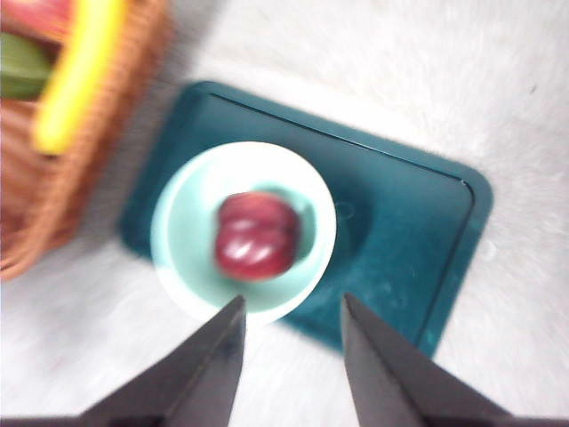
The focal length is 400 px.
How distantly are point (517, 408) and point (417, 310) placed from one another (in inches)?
3.43

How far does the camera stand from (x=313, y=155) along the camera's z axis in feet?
1.057

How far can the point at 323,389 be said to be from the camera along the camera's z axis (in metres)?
0.289

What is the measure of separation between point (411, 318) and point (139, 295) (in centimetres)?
21.4

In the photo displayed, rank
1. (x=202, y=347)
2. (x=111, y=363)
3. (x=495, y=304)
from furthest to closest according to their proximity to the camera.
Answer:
(x=111, y=363)
(x=495, y=304)
(x=202, y=347)

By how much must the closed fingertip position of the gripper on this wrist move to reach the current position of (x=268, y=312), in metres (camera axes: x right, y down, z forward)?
(-0.016, 0.033, 0.128)

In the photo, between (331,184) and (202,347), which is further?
(331,184)

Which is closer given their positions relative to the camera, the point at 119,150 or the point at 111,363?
the point at 111,363

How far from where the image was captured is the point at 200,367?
0.081 m

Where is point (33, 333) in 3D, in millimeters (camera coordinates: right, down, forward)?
(-218, 102, 340)

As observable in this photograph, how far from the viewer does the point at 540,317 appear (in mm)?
271

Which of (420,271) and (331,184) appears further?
(331,184)

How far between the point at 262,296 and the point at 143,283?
112 millimetres

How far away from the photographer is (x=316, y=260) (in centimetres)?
26.9

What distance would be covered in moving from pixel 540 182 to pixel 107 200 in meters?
0.344

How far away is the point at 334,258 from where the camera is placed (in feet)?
0.996

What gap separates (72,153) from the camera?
295 millimetres

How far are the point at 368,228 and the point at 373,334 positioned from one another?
0.698ft

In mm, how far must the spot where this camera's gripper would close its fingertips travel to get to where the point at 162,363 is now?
49

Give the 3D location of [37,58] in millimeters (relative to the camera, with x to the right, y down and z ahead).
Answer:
(-213, -129, 337)

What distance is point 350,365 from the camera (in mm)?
107

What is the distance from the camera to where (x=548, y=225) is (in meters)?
0.281

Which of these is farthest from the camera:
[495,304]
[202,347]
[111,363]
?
[111,363]

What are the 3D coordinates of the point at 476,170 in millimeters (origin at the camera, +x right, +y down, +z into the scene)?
(134, -31, 293)

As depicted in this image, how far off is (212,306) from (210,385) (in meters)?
0.182

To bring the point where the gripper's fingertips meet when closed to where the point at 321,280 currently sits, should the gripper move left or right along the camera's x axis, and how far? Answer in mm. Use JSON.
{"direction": "right", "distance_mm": 21}

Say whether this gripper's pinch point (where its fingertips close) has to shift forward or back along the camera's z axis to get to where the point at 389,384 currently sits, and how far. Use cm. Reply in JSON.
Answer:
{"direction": "back", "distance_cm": 4.6}
